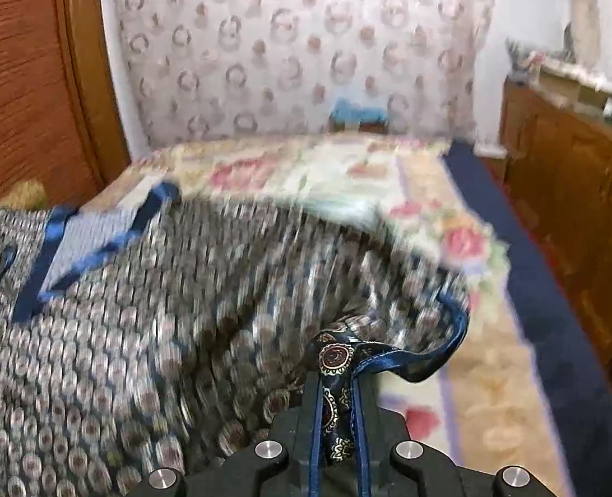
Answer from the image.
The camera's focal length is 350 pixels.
Let me know the depth of pixel x=468, y=391. No need to be exact. About 39 cm
So how far is pixel x=83, y=79 from pixel x=315, y=431? No need to be exact. About 168 cm
Using depth, how far is pixel x=255, y=177 from pixel x=384, y=160? No need to be exact. About 43 cm
How much farther from the viewer is pixel x=384, y=160 than pixel x=445, y=464? No need to be exact. About 109 cm
